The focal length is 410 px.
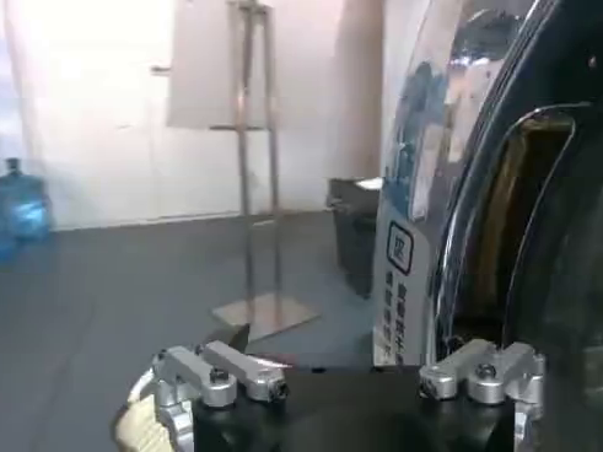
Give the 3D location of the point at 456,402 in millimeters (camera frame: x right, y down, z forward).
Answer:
(48, 54, 121)

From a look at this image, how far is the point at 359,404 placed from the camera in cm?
12.3

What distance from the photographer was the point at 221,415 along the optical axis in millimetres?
123

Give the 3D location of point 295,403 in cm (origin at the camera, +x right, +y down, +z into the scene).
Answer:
(-0.2, 5.6, 12.7)

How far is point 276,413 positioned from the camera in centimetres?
12.2

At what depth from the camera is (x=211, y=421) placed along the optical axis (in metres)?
0.122

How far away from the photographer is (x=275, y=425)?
11.7cm

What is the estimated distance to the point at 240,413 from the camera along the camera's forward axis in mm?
124

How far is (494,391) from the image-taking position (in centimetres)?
11.9

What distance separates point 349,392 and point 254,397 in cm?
3.1

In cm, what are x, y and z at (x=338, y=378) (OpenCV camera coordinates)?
(1.3, 5.3, 13.9)

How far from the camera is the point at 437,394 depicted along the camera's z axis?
0.402 feet

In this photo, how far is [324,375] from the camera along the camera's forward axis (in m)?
0.142
